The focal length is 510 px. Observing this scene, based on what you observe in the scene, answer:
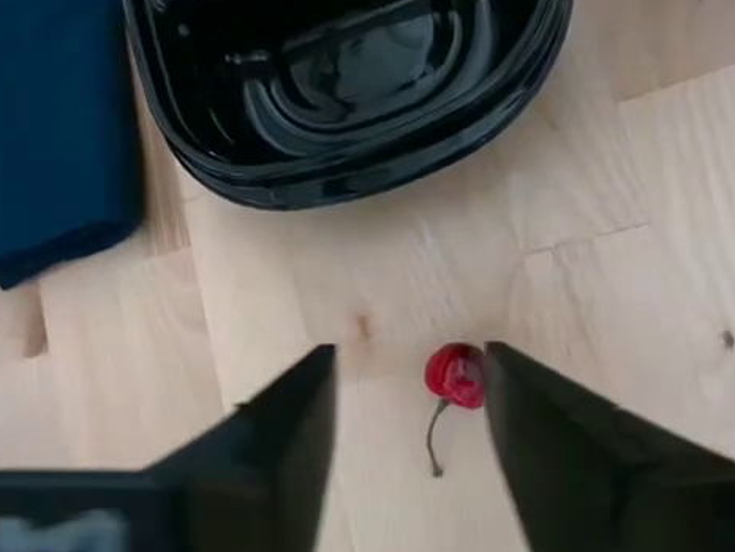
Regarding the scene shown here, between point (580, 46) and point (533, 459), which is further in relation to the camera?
point (580, 46)

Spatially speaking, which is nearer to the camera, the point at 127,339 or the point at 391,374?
the point at 391,374

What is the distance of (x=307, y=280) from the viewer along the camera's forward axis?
22.6 centimetres

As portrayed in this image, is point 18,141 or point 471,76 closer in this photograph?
point 471,76

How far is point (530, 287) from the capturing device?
0.653 feet

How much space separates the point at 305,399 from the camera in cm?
7.6

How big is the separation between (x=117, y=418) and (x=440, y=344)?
0.546 ft

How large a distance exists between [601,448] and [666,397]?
0.474 ft

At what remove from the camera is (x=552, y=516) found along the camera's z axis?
7.6 cm

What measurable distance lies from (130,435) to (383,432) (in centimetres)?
13.0

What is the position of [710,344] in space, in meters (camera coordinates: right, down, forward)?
(0.120, 0.024, 0.180)

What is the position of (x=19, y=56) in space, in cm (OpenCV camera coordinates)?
(-18.7, -11.8, 26.9)

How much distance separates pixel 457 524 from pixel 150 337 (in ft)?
0.538

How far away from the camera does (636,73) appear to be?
192 millimetres

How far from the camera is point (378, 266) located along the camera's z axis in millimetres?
217

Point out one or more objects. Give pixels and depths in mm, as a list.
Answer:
- small dark red berry [454, 377]: 191 mm

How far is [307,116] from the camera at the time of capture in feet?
0.732

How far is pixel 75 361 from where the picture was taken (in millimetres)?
262
